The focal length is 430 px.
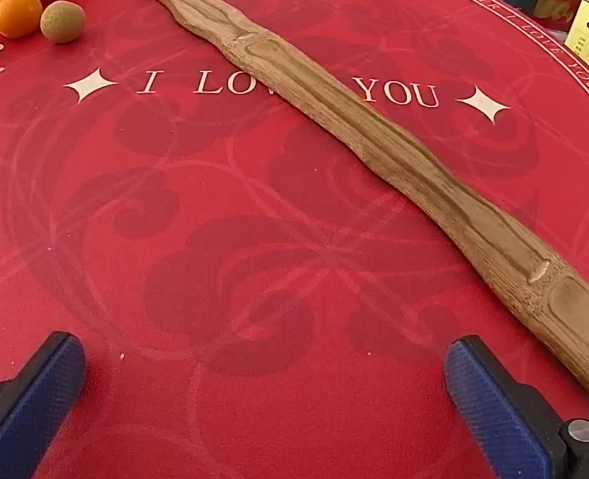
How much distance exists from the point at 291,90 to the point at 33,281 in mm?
124

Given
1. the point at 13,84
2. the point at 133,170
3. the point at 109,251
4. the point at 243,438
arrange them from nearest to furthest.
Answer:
the point at 243,438
the point at 109,251
the point at 133,170
the point at 13,84

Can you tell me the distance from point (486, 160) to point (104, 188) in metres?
0.152

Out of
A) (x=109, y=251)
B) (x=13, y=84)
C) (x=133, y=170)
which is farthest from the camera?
(x=13, y=84)

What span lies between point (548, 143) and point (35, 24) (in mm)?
297

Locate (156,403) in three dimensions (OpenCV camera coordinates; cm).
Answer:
(-3.6, 4.4, 10.6)

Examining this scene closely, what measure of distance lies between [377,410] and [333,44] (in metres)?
0.180

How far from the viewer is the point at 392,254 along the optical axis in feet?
0.451

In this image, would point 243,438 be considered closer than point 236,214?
Yes

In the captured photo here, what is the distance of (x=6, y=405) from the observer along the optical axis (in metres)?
0.070

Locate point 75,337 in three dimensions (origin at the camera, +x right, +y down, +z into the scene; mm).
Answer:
(-58, 27, 104)

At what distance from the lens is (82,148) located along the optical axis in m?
0.157

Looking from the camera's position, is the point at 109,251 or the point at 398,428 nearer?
the point at 398,428

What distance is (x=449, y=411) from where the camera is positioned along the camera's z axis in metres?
0.109

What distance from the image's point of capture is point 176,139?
0.162 meters

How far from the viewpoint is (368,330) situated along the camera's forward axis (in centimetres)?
12.2

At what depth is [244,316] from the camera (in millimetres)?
123

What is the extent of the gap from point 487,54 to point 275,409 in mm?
225

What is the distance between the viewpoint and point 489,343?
4.75 inches

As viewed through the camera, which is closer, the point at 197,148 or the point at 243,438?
the point at 243,438

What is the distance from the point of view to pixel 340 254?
0.448ft

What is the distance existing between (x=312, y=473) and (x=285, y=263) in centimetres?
6.3

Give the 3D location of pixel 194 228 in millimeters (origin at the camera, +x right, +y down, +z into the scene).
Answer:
(-33, -3, 139)
